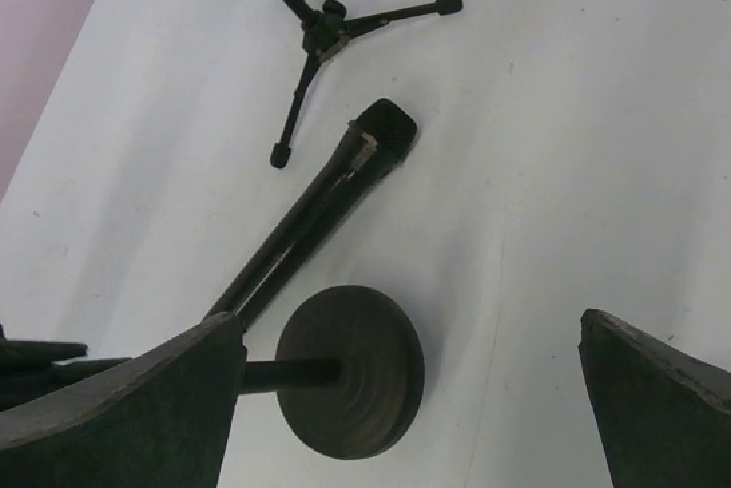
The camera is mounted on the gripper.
Please say distance from gripper finger tip until the black microphone located at (374, 145). I need it in millimetres. Return JSON.
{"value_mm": 298}

Please say distance from gripper finger tip until the stand located at (332, 31). I need it in millimetres. Return JSON.
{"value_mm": 417}

